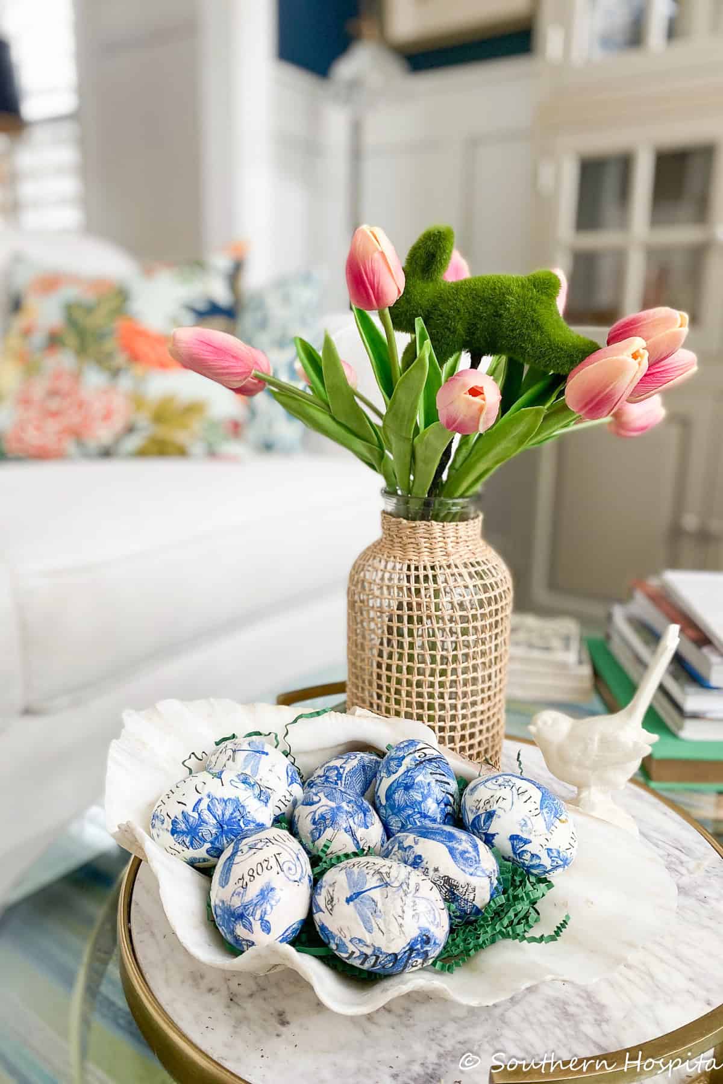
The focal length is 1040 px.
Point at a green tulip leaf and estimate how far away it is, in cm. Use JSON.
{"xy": [405, 417], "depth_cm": 60.8}
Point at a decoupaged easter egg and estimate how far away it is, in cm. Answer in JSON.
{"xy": [379, 915], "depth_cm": 48.3}
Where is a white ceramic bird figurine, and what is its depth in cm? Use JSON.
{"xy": [604, 744], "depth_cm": 63.7}
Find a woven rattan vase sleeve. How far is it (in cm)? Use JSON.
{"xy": [431, 632], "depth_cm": 65.2}
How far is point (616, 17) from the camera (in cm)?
182.5
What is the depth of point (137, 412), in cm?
146.1
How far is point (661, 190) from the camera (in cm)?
186.3
